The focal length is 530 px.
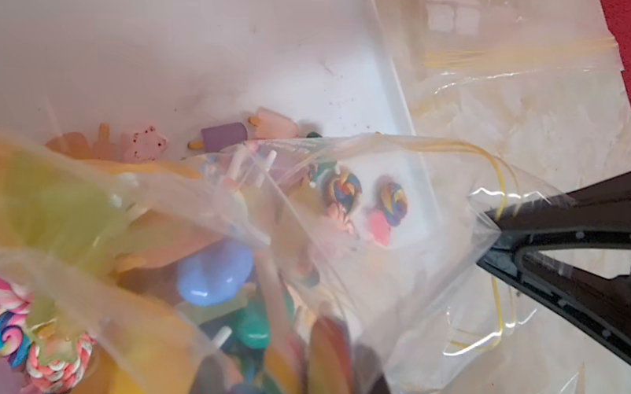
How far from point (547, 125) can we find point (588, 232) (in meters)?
0.332

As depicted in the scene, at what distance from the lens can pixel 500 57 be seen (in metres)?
0.452

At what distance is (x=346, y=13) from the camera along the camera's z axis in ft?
1.127

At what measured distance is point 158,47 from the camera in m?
0.262

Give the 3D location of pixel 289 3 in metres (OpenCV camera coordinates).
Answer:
(-0.017, -0.114, 0.315)

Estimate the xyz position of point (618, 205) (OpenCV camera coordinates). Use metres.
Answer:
(0.101, 0.000, 0.193)

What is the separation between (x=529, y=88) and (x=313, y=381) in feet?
1.488

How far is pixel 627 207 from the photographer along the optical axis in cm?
19.1

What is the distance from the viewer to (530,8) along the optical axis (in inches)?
18.96

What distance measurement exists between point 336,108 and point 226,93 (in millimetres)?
80

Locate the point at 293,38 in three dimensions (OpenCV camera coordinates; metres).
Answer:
(-0.015, -0.094, 0.317)

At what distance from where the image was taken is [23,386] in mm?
218

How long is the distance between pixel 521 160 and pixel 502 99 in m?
0.050

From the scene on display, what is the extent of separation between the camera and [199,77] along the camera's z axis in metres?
0.280

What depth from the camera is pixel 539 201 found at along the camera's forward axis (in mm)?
205

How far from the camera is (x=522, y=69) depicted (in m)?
0.471
